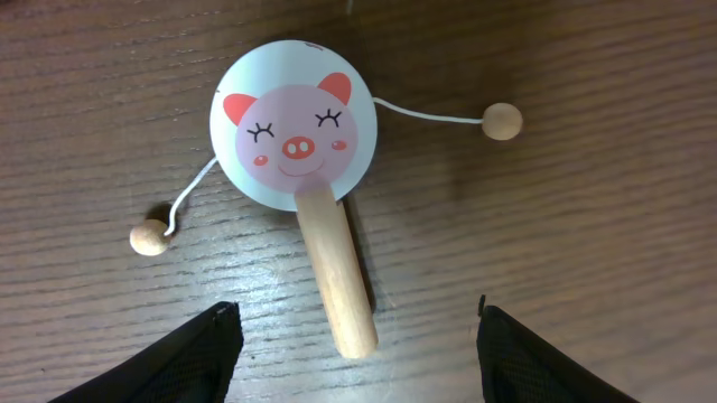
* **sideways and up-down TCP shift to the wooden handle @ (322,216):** Left 10 mm / up 20 mm.
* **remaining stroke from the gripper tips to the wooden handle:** 27 mm.
